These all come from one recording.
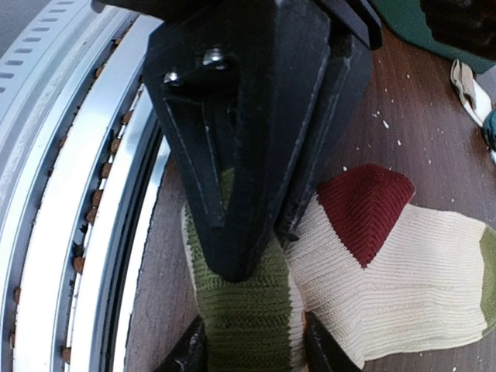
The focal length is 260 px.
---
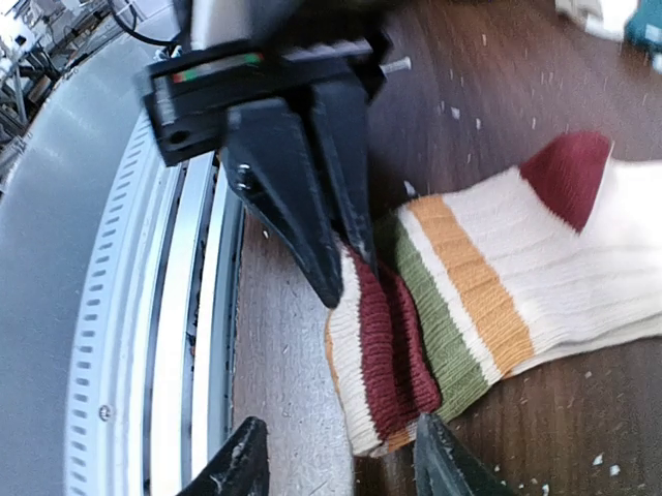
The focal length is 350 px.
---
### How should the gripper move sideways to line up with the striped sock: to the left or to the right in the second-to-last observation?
Right

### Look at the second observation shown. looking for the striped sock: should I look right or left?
Right

